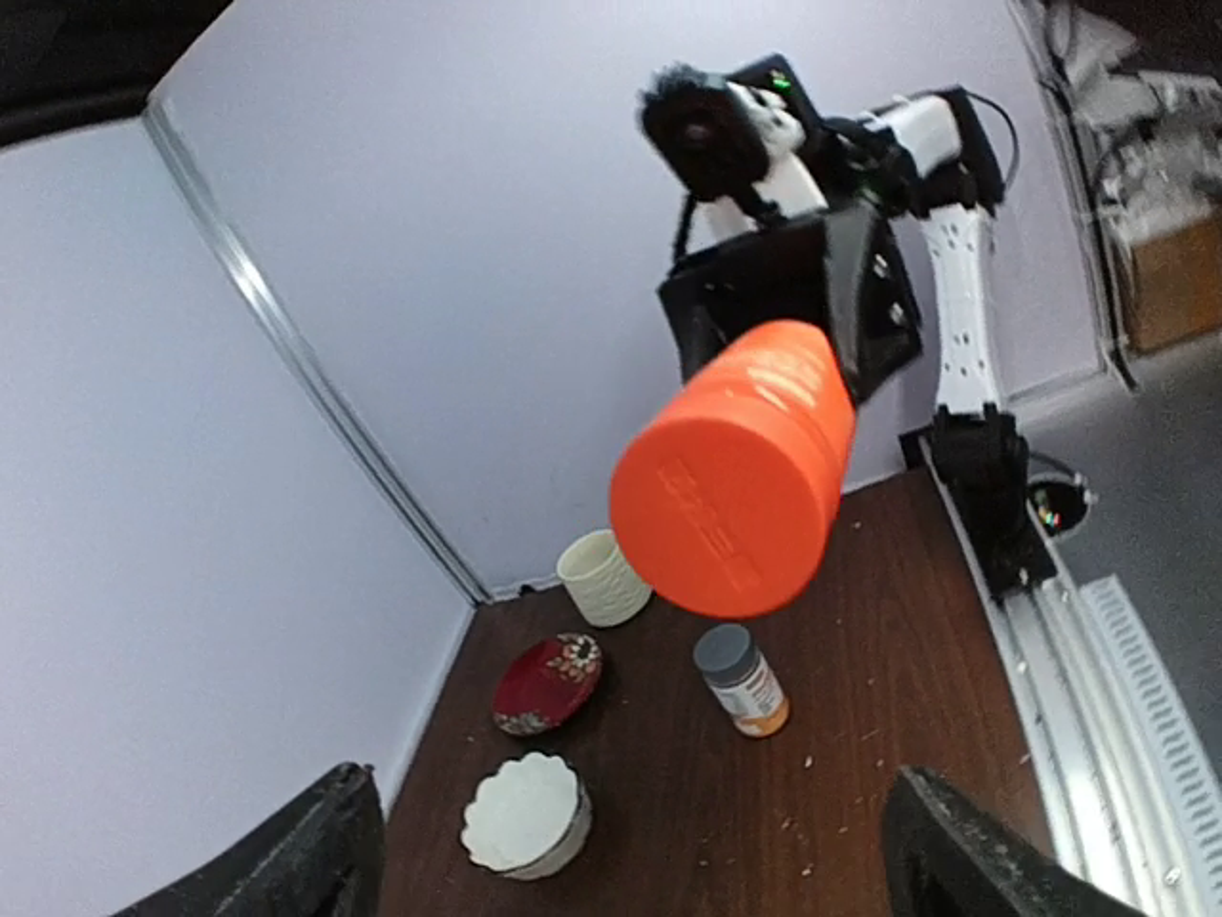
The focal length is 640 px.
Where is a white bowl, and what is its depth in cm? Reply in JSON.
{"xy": [526, 816], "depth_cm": 54.6}
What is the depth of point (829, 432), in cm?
15.4
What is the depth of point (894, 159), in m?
0.332
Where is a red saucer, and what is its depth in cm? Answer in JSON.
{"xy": [547, 682], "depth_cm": 72.6}
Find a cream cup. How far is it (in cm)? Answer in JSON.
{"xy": [604, 575], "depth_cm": 76.8}
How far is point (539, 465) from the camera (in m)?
0.905
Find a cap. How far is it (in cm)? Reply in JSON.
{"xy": [734, 486], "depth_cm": 13.6}
